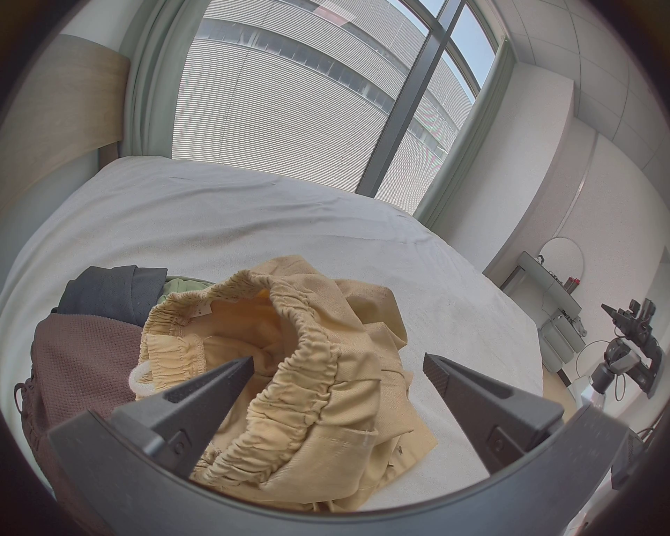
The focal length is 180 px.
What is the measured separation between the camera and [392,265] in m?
0.505

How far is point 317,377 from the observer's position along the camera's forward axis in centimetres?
7.0

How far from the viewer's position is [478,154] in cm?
146.5

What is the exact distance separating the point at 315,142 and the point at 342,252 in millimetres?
982

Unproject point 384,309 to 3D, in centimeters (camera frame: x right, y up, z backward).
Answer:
(5.1, -4.3, -18.0)

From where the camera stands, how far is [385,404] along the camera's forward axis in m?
0.103

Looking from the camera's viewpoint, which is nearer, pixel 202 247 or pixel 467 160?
pixel 202 247

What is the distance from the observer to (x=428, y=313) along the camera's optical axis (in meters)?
0.385

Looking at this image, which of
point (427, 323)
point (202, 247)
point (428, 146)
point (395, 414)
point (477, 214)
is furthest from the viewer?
point (477, 214)

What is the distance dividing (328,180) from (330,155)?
188 mm

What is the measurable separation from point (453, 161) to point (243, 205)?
76.17 inches

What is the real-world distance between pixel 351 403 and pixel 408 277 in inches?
18.08

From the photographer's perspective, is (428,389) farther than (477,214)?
No

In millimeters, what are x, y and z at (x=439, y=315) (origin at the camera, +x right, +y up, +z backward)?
(256, -115, -398)

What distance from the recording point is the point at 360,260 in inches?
17.87

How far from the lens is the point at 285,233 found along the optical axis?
41.6 cm

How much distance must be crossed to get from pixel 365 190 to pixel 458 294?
1147 mm

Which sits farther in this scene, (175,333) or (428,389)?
(428,389)

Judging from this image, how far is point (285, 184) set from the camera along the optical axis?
2.551ft

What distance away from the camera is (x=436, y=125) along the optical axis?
1213 mm

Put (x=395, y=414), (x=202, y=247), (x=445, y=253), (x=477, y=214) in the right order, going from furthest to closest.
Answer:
1. (x=477, y=214)
2. (x=445, y=253)
3. (x=202, y=247)
4. (x=395, y=414)

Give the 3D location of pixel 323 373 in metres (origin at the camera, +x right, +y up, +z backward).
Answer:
(-0.005, -0.046, -0.072)

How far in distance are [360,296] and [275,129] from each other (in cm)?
113.7
